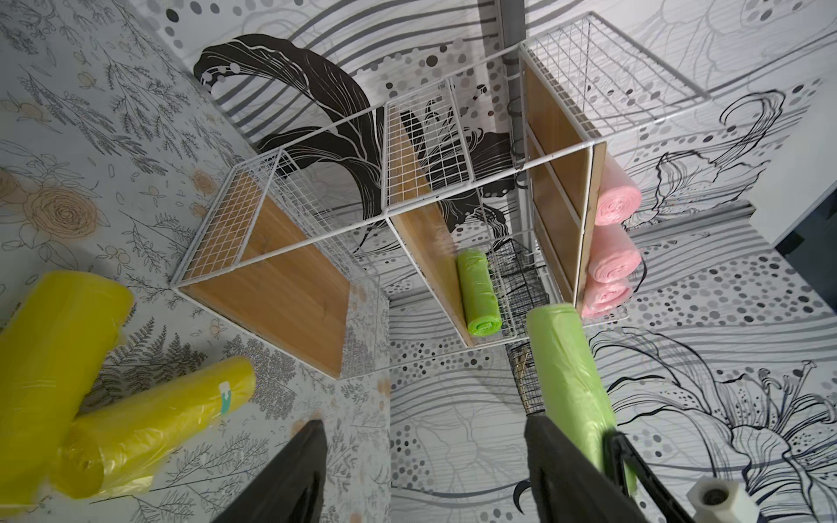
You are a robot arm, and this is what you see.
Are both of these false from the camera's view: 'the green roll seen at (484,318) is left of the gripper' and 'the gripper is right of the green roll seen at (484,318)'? yes
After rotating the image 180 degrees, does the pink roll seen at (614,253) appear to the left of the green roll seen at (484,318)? yes
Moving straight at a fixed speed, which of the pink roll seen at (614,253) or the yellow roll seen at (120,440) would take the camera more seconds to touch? the pink roll
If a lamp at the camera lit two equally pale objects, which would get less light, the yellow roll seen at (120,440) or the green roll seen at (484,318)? the green roll
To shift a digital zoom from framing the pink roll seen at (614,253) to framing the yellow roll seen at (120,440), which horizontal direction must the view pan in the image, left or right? left
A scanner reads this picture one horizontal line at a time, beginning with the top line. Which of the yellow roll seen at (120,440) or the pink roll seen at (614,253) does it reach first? the pink roll
